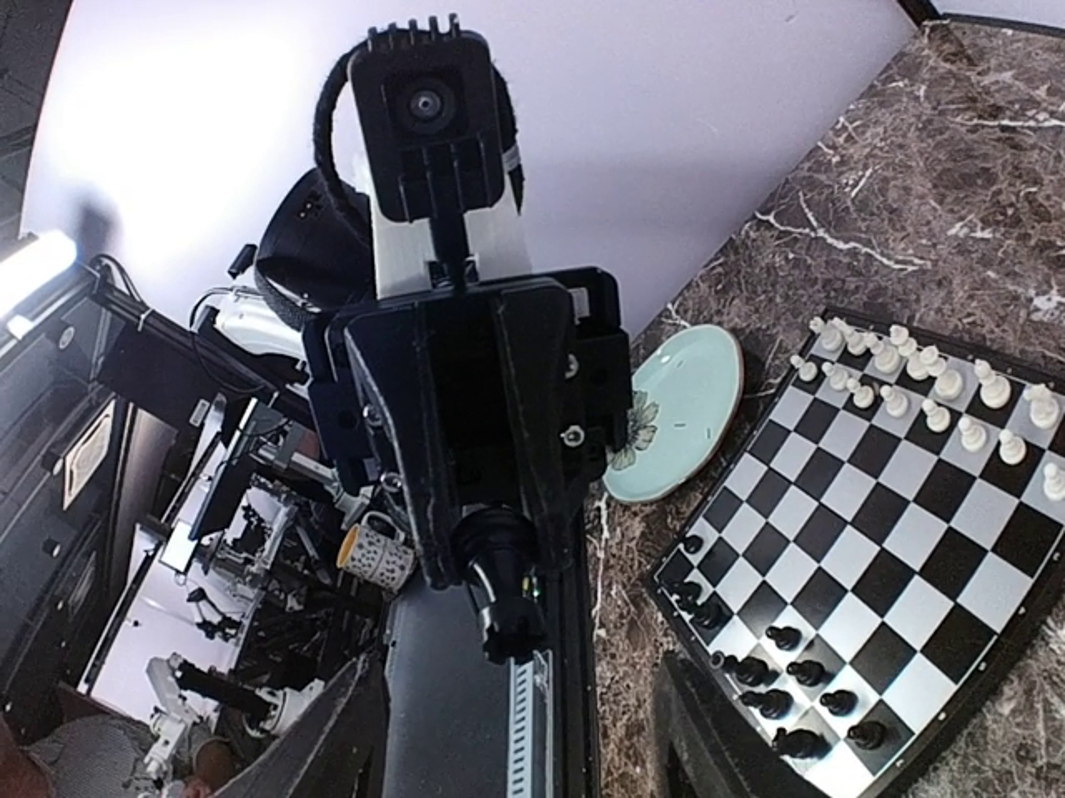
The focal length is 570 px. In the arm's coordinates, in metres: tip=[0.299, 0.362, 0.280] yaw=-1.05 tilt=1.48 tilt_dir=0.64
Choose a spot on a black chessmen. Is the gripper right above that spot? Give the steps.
Black chessmen: pixel (867, 735)
Going straight down, the gripper lands at: (947, 774)
Error right in the image ≈ -0.029 m
Error up in the image ≈ 0.038 m
Image right, in the arm's axes = (cos(yaw), sin(yaw)) = (cos(-1.05), sin(-1.05)) = (0.498, -0.867)
Image up, in the arm's axes = (-sin(yaw), cos(yaw)) = (0.867, 0.498)
Move = error right * image right + error up * image up = -0.029 * (0.498, -0.867) + 0.038 * (0.867, 0.498) = (0.019, 0.044) m
New position = tip + move = (0.299, 0.362) + (0.019, 0.044) = (0.318, 0.406) m
Distance to move = sqrt(0.019^2 + 0.044^2) = 0.048 m
Lined up (within 0.02 m)? 0.048 >= 0.02, so no
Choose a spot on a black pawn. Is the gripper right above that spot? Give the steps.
Black pawn: pixel (786, 639)
Going straight down, the gripper lands at: (947, 774)
Error right in the image ≈ -0.056 m
Error up in the image ≈ 0.120 m
Image right, in the arm's axes = (cos(yaw), sin(yaw)) = (cos(-1.05), sin(-1.05)) = (0.498, -0.867)
Image up, in the arm's axes = (-sin(yaw), cos(yaw)) = (0.867, 0.498)
Move = error right * image right + error up * image up = -0.056 * (0.498, -0.867) + 0.120 * (0.867, 0.498) = (0.076, 0.108) m
New position = tip + move = (0.299, 0.362) + (0.076, 0.108) = (0.375, 0.470) m
Distance to move = sqrt(0.076^2 + 0.108^2) = 0.132 m
Lined up (within 0.02 m)? 0.132 >= 0.02, so no
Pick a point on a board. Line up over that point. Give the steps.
Board: pixel (856, 531)
Going straight down, the gripper lands at: (947, 774)
Error right in the image ≈ 0.013 m, ignoring height (the point only appears left of the landing spot because of the viewpoint)
Error up in the image ≈ 0.159 m
Image right, in the arm's axes = (cos(yaw), sin(yaw)) = (cos(-1.05), sin(-1.05)) = (0.498, -0.867)
Image up, in the arm's axes = (-sin(yaw), cos(yaw)) = (0.867, 0.498)
Move = error right * image right + error up * image up = 0.013 * (0.498, -0.867) + 0.159 * (0.867, 0.498) = (0.144, 0.068) m
New position = tip + move = (0.299, 0.362) + (0.144, 0.068) = (0.443, 0.430) m
Distance to move = sqrt(0.144^2 + 0.068^2) = 0.159 m
Already lined up (within 0.02 m)? 0.159 >= 0.02, so no
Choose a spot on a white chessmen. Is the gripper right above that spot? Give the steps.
White chessmen: pixel (937, 416)
Going straight down, the gripper lands at: (947, 774)
Error right in the image ≈ 0.097 m
Error up in the image ≈ 0.179 m
Image right, in the arm's axes = (cos(yaw), sin(yaw)) = (cos(-1.05), sin(-1.05)) = (0.498, -0.867)
Image up, in the arm's axes = (-sin(yaw), cos(yaw)) = (0.867, 0.498)
Move = error right * image right + error up * image up = 0.097 * (0.498, -0.867) + 0.179 * (0.867, 0.498) = (0.203, 0.005) m
New position = tip + move = (0.299, 0.362) + (0.203, 0.005) = (0.502, 0.367) m
Distance to move = sqrt(0.203^2 + 0.005^2) = 0.203 m
Lined up (within 0.02 m)? 0.203 >= 0.02, so no
